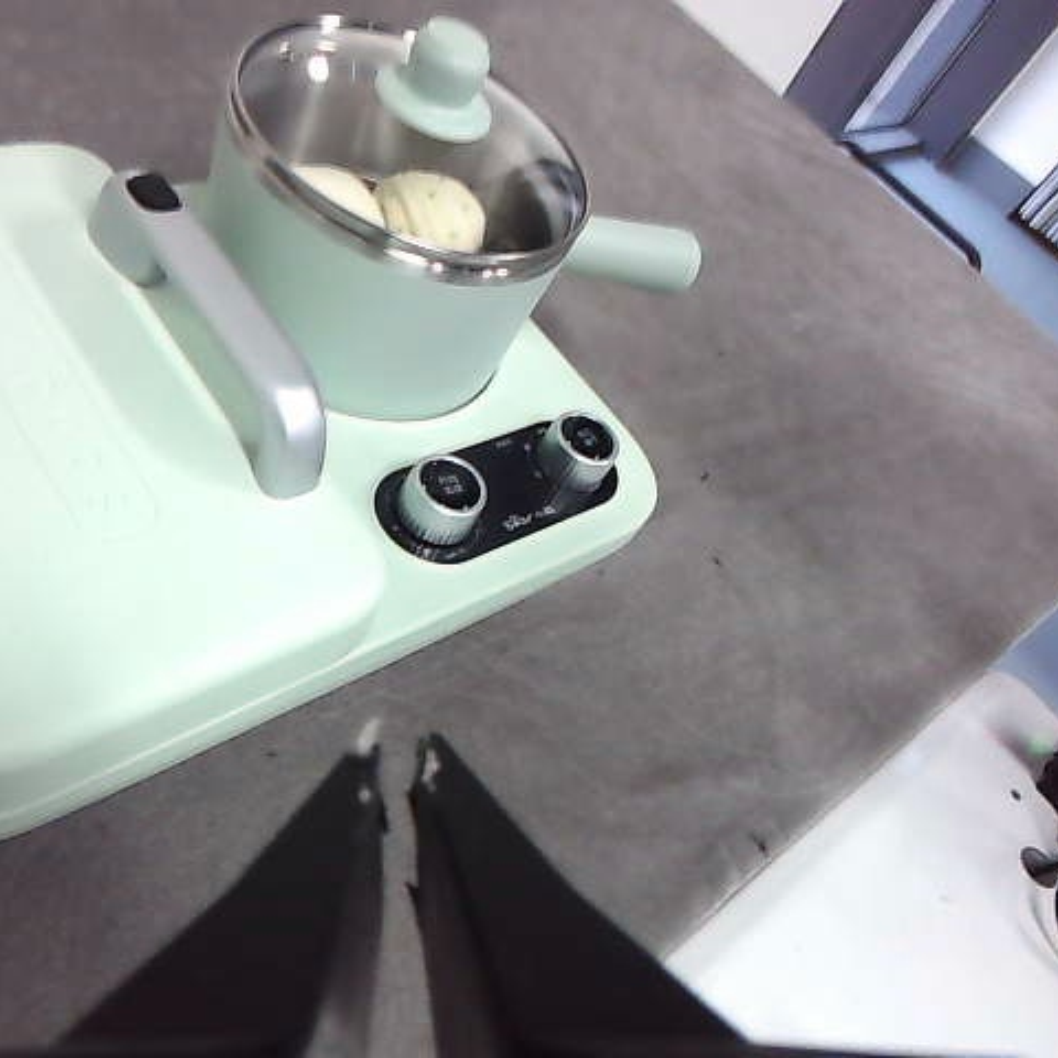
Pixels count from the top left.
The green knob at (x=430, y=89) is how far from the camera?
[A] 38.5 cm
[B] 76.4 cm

[A]

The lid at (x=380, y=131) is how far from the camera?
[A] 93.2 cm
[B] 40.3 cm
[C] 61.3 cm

[B]

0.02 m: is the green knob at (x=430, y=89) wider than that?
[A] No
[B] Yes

[B]

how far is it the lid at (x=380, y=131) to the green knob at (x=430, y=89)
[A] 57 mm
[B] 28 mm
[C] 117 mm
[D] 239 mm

[B]

